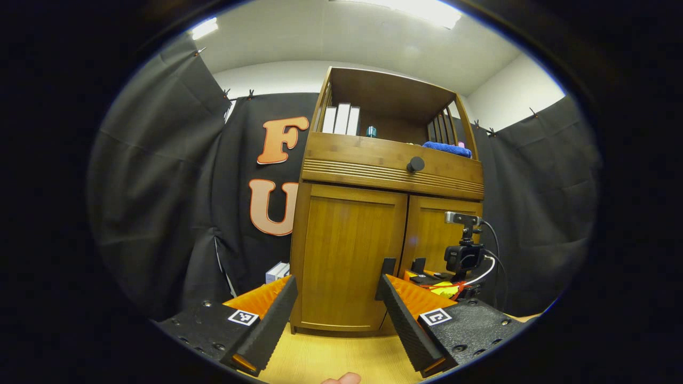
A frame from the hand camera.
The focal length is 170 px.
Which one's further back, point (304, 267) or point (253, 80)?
point (253, 80)
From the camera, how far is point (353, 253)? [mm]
413 millimetres
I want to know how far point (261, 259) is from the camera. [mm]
819 millimetres
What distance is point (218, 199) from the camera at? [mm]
788 millimetres
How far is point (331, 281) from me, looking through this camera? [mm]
403 millimetres
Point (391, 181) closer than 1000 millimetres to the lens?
yep
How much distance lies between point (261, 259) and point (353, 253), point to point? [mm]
670 millimetres
